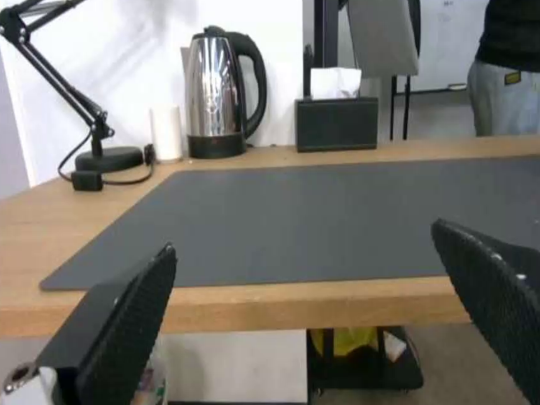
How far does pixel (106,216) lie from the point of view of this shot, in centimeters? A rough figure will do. Approx. 40 cm.
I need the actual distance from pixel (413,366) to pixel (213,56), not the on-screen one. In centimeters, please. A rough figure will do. Approx. 99 cm.
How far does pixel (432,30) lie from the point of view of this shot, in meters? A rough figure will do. Approx. 2.17 m.
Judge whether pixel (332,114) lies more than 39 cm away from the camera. Yes.
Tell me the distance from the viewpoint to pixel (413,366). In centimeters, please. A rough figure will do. Approx. 107 cm.
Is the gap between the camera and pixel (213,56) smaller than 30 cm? No.
